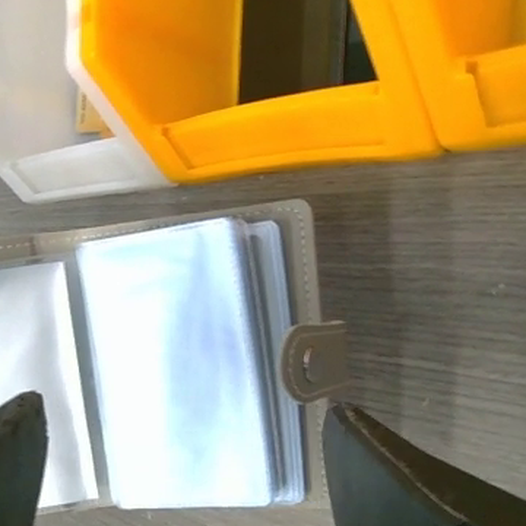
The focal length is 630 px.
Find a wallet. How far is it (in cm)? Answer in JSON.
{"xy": [104, 316], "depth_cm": 21.3}
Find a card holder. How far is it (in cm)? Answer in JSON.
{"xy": [307, 355], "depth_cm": 18.7}
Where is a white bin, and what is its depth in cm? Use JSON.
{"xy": [9, 88], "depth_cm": 33.7}
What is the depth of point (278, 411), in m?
0.198
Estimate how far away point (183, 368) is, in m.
0.203
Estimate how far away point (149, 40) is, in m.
0.250
